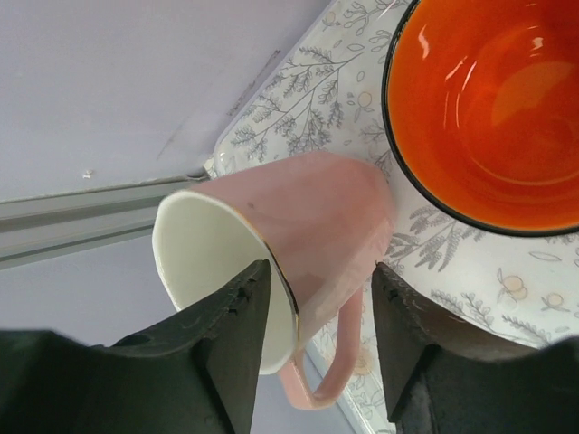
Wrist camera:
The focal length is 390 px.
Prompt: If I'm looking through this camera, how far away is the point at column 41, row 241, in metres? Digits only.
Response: 0.254

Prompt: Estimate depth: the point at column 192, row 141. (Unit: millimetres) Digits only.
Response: 300

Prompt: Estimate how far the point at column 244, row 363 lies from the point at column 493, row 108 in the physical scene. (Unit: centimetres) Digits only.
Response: 16.7

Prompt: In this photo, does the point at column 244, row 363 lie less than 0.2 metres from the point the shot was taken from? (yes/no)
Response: Yes

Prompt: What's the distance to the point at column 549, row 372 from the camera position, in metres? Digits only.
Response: 0.036

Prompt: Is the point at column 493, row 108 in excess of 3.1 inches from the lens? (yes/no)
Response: Yes

